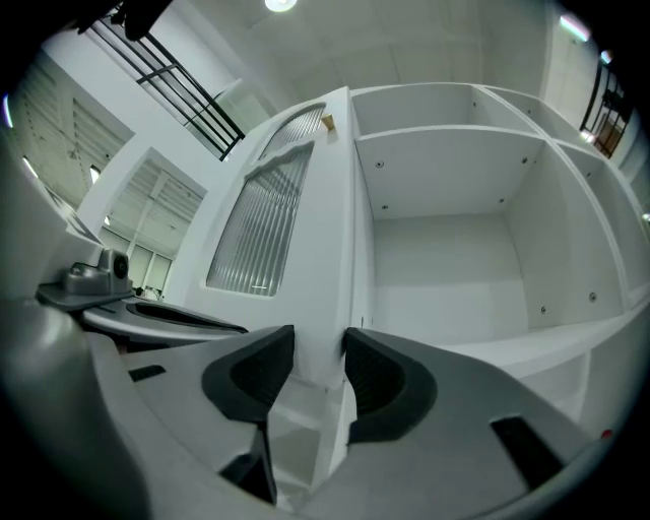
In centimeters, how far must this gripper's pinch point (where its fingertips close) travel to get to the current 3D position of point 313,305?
1.7

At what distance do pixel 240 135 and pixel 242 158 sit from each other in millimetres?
1182

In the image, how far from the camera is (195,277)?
227 millimetres

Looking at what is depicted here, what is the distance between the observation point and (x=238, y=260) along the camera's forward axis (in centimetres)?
20.1

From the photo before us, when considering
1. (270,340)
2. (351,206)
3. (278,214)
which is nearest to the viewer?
(270,340)

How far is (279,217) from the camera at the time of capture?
19.4cm

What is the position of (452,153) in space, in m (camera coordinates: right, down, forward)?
(0.231, -0.184, 0.198)

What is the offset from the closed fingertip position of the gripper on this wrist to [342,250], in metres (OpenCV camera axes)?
(0.021, -0.057, 0.010)

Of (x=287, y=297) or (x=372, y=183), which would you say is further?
(x=372, y=183)

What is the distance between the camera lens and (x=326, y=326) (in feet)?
0.34

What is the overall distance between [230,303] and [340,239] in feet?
0.43

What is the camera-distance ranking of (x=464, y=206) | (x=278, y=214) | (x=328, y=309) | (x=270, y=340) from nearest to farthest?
(x=270, y=340) → (x=328, y=309) → (x=278, y=214) → (x=464, y=206)

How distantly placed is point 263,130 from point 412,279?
7.413ft

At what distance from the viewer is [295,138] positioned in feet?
0.93

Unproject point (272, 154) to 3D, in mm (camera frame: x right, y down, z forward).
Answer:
(-101, -197, 260)

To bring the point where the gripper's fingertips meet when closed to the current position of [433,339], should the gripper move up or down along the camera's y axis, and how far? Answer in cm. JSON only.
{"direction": "down", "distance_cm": 12.5}

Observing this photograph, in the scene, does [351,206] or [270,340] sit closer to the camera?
[270,340]

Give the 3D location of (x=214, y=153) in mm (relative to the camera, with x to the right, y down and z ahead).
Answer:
(-1481, -1374, 1584)

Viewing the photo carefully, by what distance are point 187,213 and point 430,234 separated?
3.26 m

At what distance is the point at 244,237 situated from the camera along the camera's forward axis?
0.21m

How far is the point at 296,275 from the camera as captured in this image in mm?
123

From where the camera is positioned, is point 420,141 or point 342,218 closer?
point 342,218

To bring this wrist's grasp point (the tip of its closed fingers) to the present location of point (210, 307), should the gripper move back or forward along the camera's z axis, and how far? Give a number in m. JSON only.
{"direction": "forward", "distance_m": 0.047}

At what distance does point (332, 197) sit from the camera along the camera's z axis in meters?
0.14

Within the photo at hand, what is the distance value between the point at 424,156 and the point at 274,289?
1.062 feet

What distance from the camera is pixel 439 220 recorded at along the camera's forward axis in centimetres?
34.9

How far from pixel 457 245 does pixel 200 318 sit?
0.47 m
